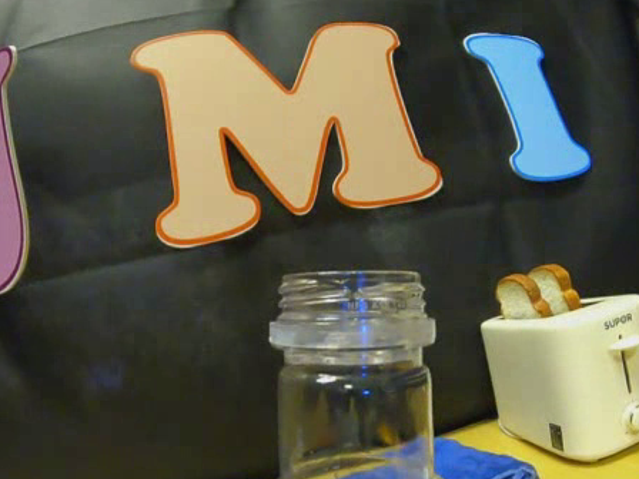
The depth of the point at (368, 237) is 52 cm.
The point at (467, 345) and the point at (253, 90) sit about 44 cm from each other.
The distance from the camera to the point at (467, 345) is 52 cm.
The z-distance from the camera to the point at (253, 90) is 52 cm.
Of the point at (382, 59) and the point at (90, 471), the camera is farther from the point at (382, 59).
